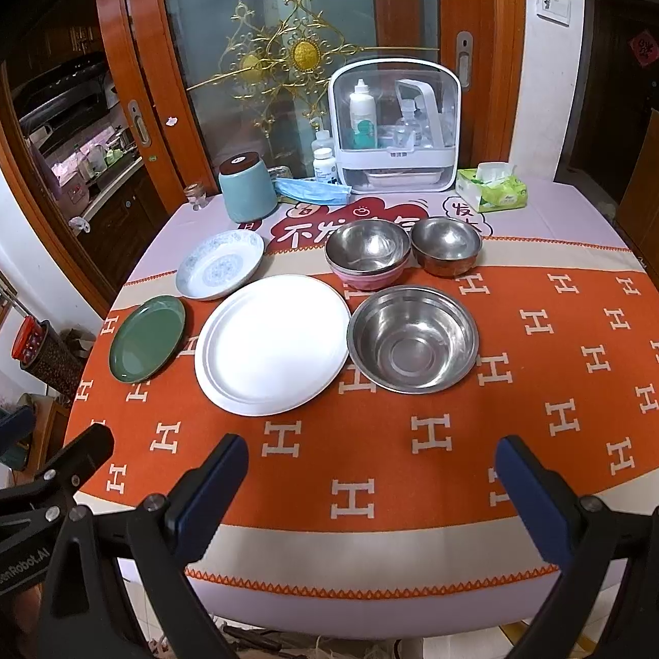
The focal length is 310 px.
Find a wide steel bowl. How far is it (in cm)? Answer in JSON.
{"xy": [411, 338], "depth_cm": 40.0}
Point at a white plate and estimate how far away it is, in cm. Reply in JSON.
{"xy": [273, 345], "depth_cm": 40.7}
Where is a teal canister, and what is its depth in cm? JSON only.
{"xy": [247, 188], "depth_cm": 52.3}
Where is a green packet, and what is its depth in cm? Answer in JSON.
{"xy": [504, 195], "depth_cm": 52.8}
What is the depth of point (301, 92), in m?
0.522
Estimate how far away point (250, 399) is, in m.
0.356
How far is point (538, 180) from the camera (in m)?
0.666
